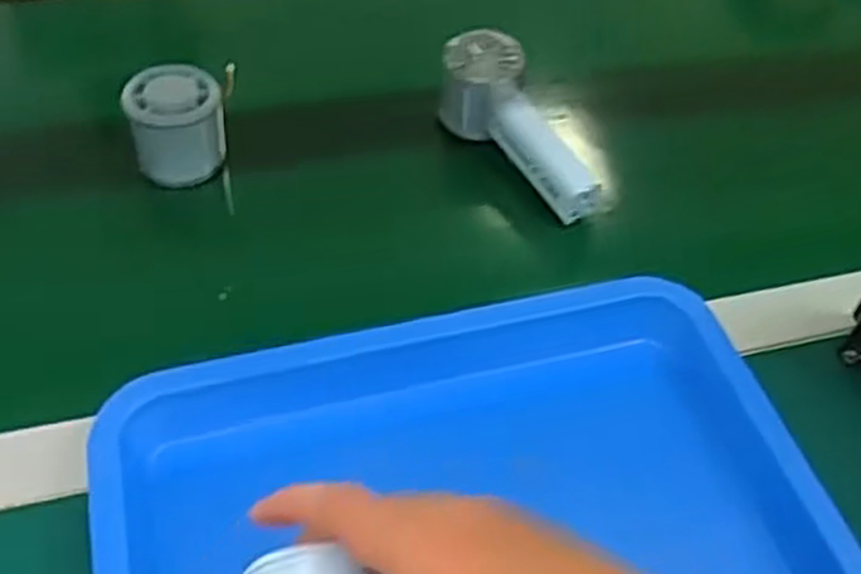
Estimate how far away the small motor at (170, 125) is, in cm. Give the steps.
Endpoints: (177, 64), (177, 188)
Real size ≈ 8.0 cm
Apparent size = 188 - 64 = 124 px
Focal length ≈ 940 px
Depth = focal length · real size / apparent size = 940 · 8.0 / 124 = 60.6 cm
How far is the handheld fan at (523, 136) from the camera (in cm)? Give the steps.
Endpoints: (458, 34), (567, 226)
Real size ≈ 15.1 cm
Apparent size = √((567 - 458)² + (226 - 34)²) = 221 px
Depth = focal length · real size / apparent size = 940 · 15.1 / 221 = 64.2 cm
